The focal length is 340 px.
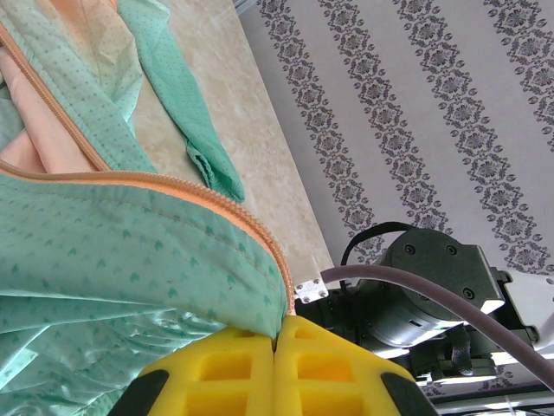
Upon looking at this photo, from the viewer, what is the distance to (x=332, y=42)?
750mm

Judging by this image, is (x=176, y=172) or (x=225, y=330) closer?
(x=225, y=330)

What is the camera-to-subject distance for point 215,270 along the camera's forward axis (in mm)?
83

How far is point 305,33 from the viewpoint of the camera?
77.5 cm

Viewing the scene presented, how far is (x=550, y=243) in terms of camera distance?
0.609 m

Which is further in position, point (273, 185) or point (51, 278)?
point (273, 185)

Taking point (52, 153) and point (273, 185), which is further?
point (273, 185)

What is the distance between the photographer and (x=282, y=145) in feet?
2.363

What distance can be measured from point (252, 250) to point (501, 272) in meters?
0.282

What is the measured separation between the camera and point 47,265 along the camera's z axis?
90mm

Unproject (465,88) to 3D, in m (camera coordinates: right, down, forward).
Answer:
(0.373, -0.234, 0.648)

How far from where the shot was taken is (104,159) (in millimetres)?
259

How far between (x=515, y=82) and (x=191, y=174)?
610 millimetres

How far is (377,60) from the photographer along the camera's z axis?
2.338 ft

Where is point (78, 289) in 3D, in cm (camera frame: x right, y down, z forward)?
(-5.0, 2.0, 8.7)

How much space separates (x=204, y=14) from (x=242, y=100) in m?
0.171

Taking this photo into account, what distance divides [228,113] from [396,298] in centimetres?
43.6
